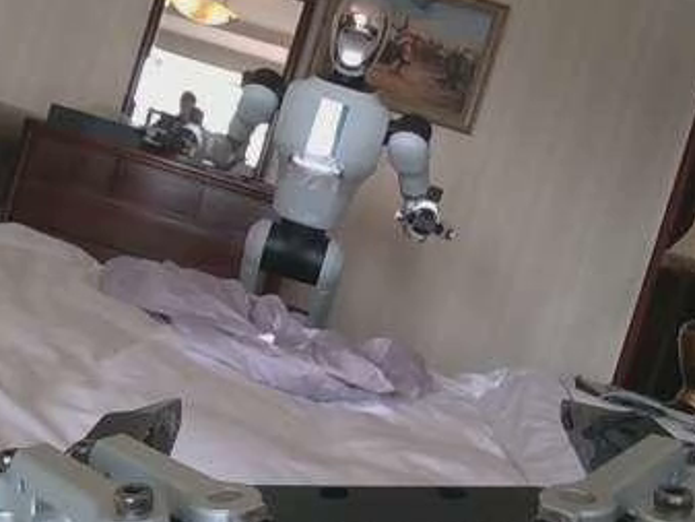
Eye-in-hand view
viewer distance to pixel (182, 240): 3.24 meters
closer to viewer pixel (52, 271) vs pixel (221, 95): pixel (52, 271)
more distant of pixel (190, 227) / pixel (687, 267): pixel (190, 227)
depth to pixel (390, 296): 3.73 meters
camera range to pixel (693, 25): 3.64 meters
